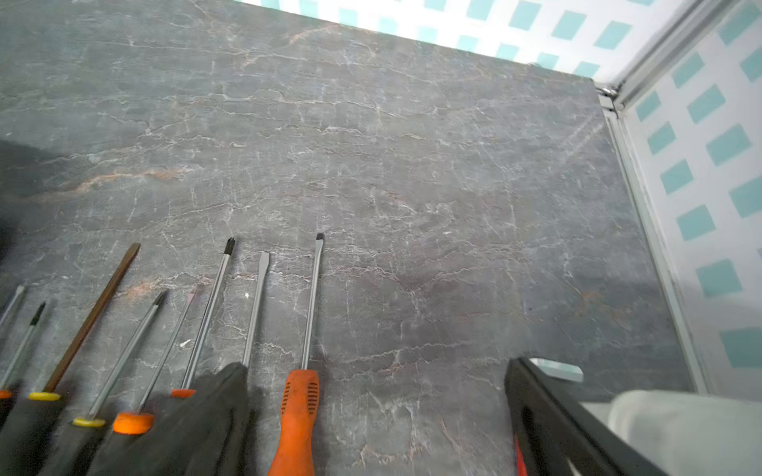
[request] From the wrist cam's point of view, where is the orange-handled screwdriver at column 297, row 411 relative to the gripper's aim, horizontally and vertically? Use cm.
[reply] left 4.8 centimeters, then down 7.3 centimeters
